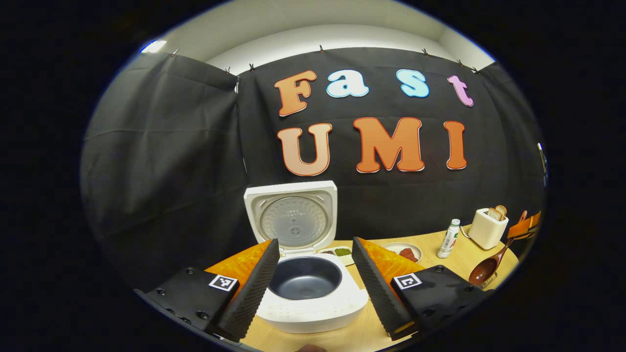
**What is the depth separation between the surface at (288,243) and the surface at (220,236), the farther of the two?
(1) 55.4 cm
(2) 27.7 cm
(3) 110.6 cm
(4) 13.9 cm**
2

**Quick one: depth of the surface at (373,125)?
(1) 69.8 cm
(2) 36.1 cm
(3) 134.9 cm**
1

**camera to the surface at (228,173) distance pls
(1) 178.0 cm
(2) 86.3 cm
(3) 123.9 cm**
2

**From where this photo was taken, how far away is the surface at (331,202)?
(1) 39.9 cm
(2) 80.5 cm
(3) 162.5 cm**
1

**camera to the surface at (360,198) distance pls
(1) 133.6 cm
(2) 228.5 cm
(3) 78.1 cm**
3

**Estimate the camera's range to the surface at (345,276).
(1) 61.4 cm
(2) 31.9 cm**
2

